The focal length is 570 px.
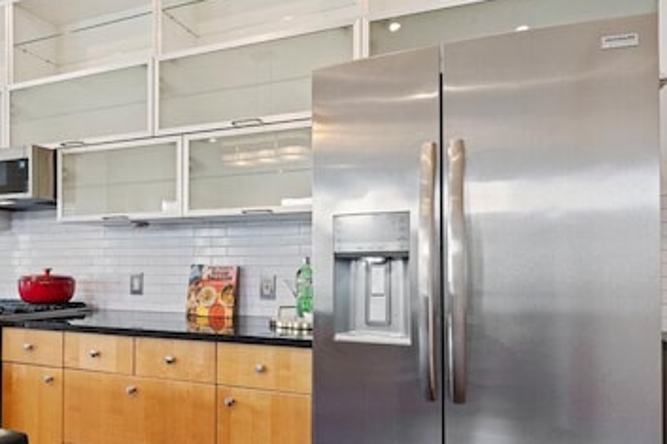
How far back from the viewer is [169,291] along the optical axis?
2.96 meters

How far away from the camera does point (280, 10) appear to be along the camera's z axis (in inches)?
112

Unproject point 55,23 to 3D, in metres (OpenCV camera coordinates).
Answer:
(-1.62, -1.15, 3.30)

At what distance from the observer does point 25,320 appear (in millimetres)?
2492

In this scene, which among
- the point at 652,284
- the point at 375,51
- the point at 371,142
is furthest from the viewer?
the point at 375,51

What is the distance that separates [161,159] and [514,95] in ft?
5.54

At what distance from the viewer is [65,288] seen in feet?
9.58

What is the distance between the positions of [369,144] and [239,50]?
1067 mm

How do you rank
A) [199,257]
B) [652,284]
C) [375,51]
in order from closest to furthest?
[652,284] → [375,51] → [199,257]

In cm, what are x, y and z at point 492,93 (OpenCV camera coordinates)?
(46, -37, 173)

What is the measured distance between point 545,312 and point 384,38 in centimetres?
129

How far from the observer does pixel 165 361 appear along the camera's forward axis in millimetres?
2182

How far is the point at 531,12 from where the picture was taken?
7.12ft

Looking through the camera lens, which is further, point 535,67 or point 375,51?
point 375,51

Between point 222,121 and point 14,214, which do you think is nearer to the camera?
point 222,121

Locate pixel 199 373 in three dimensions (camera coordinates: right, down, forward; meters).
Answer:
(-0.52, 0.58, 2.13)

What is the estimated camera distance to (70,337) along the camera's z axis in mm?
2379

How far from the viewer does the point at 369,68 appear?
1887mm

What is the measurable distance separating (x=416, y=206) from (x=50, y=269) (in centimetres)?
234

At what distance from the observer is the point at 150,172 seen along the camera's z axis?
276 cm

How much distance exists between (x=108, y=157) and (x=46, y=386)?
3.77ft

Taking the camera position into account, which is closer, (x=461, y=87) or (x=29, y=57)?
(x=461, y=87)

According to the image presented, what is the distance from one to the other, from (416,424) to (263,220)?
136 cm
